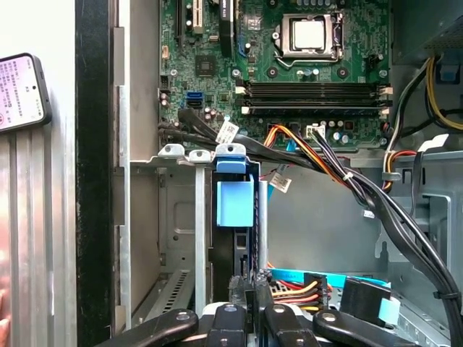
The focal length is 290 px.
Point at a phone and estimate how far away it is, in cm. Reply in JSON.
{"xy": [22, 90], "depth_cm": 30.9}
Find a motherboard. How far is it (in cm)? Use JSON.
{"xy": [289, 65], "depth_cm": 30.1}
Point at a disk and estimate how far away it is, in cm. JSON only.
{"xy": [235, 202], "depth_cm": 16.5}
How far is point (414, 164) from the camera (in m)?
0.243
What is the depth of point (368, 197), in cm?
24.5
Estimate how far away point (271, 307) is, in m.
0.117
